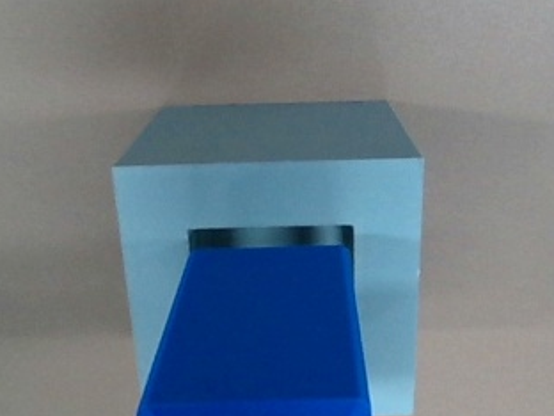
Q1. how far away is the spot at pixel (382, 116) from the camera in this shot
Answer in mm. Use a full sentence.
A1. The spot at pixel (382, 116) has a depth from the camera of 248 millimetres.

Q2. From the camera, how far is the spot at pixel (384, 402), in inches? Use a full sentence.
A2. The estimated depth of the spot at pixel (384, 402) from the camera is 9.0 inches.

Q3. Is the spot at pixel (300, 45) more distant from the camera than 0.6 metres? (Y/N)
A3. N

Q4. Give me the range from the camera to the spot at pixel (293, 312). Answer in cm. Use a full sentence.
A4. Along the camera's viewing axis, the spot at pixel (293, 312) is 16.4 centimetres out.

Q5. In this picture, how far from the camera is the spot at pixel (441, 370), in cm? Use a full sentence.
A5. The camera is separated from the spot at pixel (441, 370) by 31.4 centimetres.

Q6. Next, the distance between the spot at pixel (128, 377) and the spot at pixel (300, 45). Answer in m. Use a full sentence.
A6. The estimated distance from the spot at pixel (300, 45) to the spot at pixel (128, 377) is 0.169 metres.

